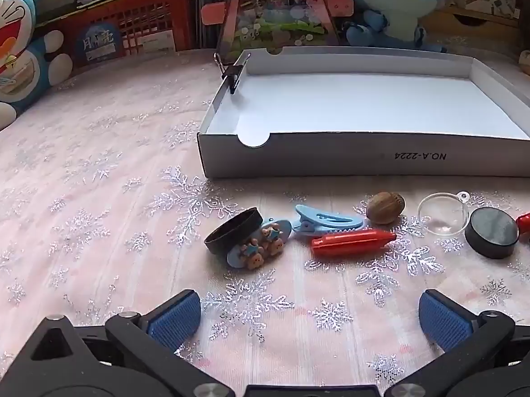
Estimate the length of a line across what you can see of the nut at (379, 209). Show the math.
Physical size ≈ 2.2 cm
Opposite edges: (366, 209), (404, 209)
Apparent size = 404 - 366 = 38 px
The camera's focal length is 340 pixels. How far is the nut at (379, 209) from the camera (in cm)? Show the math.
Distance from the camera = focal length * physical size / apparent size = 340 * 2.2 / 38 = 19.7 cm
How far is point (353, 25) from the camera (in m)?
0.411
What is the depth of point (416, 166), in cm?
22.1
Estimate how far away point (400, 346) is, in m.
0.134
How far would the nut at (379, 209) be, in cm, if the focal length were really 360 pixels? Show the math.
Distance from the camera = focal length * physical size / apparent size = 360 * 2.2 / 38 = 20.8 cm
